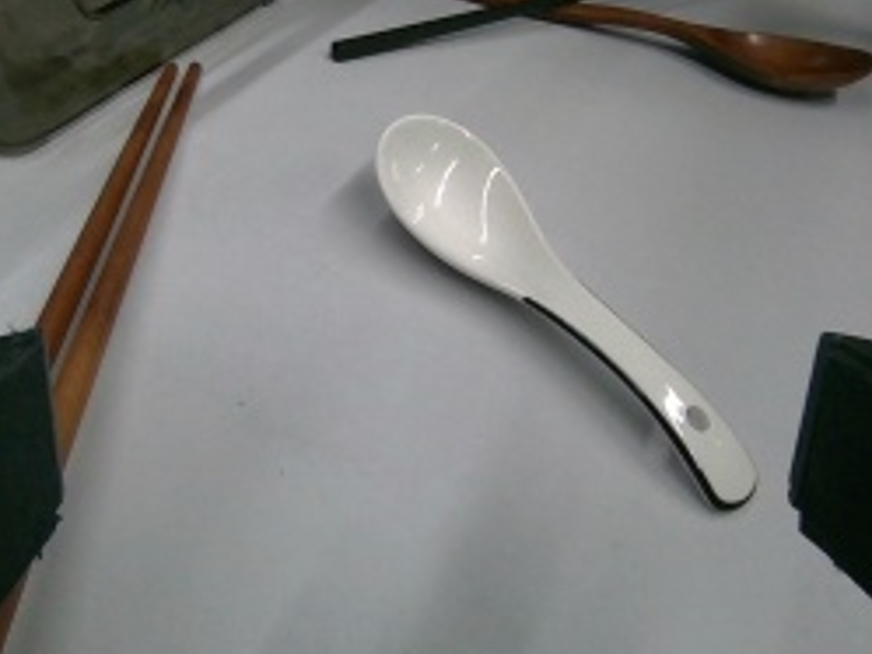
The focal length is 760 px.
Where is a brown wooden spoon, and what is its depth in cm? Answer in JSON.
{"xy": [786, 64], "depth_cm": 30.9}
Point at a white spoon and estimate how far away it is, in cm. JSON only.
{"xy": [446, 183], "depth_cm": 21.9}
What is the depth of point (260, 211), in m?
0.225
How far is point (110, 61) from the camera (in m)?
0.242
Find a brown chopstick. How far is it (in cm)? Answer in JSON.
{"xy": [75, 365], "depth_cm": 16.7}
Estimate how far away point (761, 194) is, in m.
0.264
